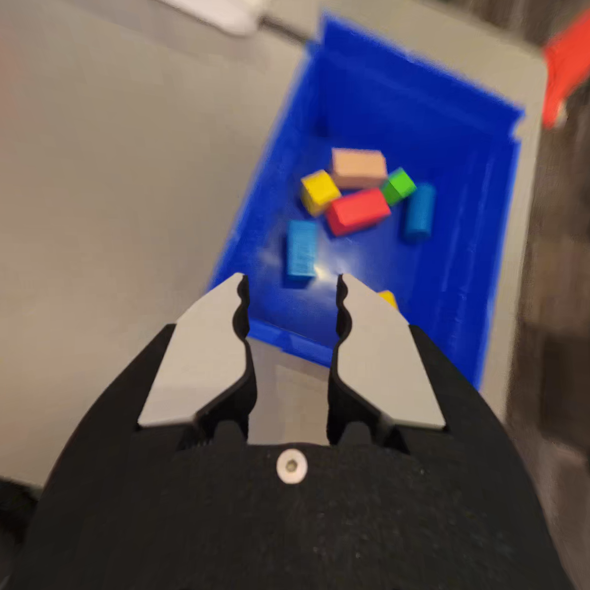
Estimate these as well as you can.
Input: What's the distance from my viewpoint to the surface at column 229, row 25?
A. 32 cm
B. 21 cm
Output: A
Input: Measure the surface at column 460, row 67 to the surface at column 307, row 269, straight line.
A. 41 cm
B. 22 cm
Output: A
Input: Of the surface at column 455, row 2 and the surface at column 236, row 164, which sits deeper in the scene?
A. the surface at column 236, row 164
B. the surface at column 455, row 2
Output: B
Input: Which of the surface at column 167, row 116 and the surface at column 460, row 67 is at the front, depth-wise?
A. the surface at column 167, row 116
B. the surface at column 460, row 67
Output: A
